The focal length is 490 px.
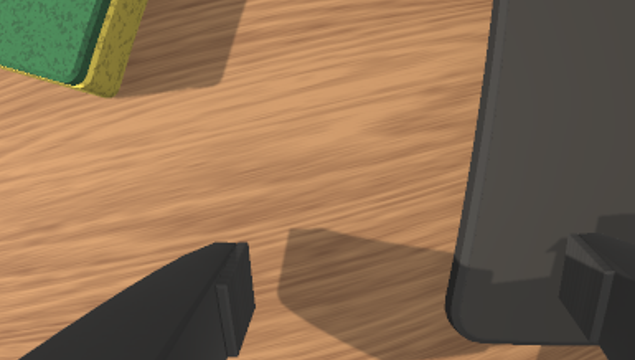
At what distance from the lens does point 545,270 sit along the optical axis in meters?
0.113

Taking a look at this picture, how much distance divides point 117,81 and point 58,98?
0.019 metres

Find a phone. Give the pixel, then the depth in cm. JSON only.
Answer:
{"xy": [574, 88], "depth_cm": 11.2}

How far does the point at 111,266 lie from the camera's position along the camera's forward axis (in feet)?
0.375

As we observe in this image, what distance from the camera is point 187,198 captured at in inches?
4.53

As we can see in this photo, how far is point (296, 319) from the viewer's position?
0.118m

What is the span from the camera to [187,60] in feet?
0.374

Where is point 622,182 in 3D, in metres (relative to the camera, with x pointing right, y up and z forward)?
(0.082, -0.002, 0.114)

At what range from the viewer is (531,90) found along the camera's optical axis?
11.1 centimetres

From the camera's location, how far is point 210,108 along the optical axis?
11.5 cm

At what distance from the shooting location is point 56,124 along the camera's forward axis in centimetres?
11.2

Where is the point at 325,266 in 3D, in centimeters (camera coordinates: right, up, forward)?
(0.2, -2.1, 11.8)
